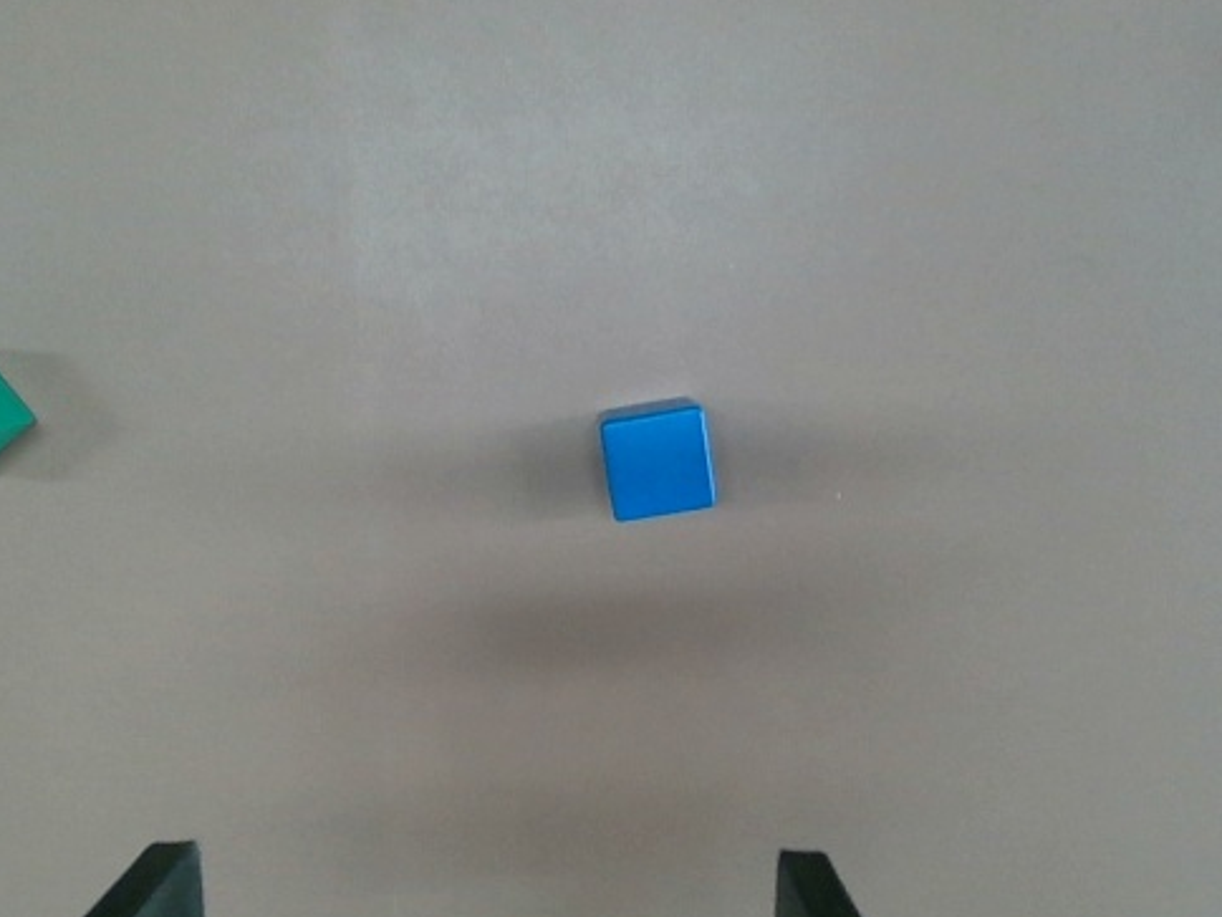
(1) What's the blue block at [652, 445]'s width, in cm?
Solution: 4.9 centimetres
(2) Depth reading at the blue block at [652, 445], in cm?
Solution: 46.3 centimetres
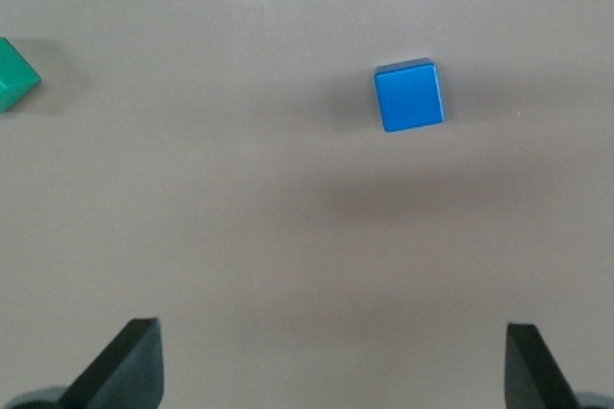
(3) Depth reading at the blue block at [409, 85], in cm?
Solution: 47.0 centimetres
